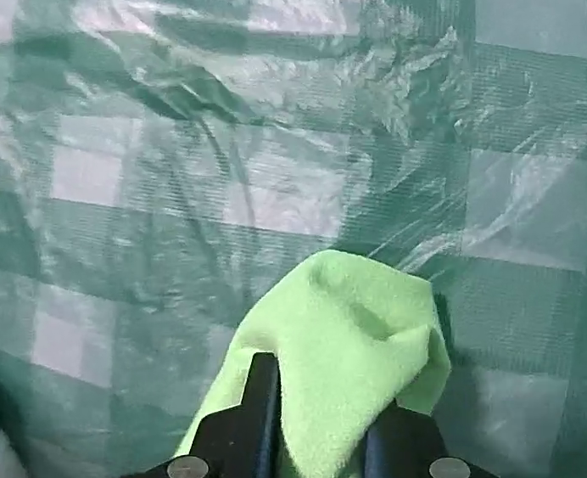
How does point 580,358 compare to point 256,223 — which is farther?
point 256,223

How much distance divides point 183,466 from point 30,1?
0.192m

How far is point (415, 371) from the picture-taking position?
106mm

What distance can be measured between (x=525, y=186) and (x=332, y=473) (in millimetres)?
91

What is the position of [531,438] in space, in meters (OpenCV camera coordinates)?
(0.066, 0.056, 0.129)

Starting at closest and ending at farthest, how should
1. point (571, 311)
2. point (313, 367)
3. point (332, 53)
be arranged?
point (313, 367), point (571, 311), point (332, 53)

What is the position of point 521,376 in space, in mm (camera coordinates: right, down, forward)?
(62, 38, 131)

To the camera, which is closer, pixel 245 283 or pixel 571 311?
pixel 571 311

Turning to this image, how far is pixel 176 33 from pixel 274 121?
1.93 inches

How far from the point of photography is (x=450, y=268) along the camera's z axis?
0.452 feet

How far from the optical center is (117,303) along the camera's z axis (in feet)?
0.538

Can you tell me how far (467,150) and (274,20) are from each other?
72mm

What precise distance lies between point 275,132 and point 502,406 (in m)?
0.102

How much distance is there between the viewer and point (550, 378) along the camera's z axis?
0.128 meters

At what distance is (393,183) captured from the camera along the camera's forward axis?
14.3 centimetres

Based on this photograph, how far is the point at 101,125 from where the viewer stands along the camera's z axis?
169mm

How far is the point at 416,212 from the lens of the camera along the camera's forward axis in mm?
141

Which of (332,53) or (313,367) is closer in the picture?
(313,367)

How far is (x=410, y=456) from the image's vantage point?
8.5 cm

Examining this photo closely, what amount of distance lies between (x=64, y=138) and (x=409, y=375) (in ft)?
0.466

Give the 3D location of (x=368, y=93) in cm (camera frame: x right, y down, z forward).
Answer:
(2.1, -4.2, 14.6)

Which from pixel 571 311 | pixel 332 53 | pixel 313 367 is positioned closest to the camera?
pixel 313 367

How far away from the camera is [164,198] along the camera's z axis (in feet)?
0.530
